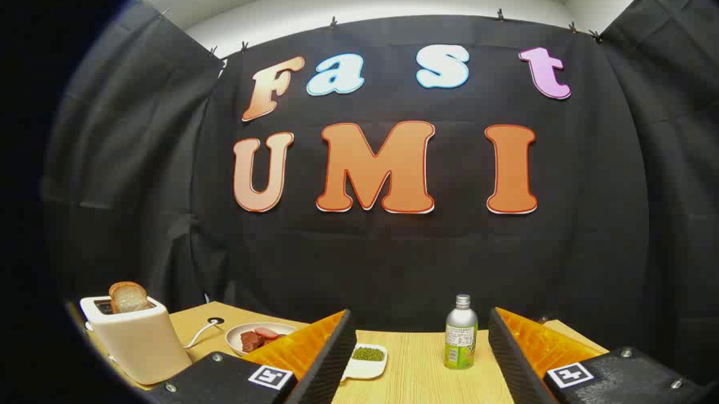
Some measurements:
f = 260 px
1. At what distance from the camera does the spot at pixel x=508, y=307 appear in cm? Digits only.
62.5
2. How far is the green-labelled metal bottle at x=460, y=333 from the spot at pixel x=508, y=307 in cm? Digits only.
36.0
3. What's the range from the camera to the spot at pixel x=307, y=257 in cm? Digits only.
86.2
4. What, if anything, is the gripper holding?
Nothing
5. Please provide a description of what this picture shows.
A two-fingered gripper with orange pads is positioned before a wooden table holding various items, including food, in front of a black curtain decorated with large colourful letters.
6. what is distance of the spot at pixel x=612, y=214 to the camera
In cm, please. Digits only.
52.6
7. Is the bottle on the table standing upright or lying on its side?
The bottle is standing upright.
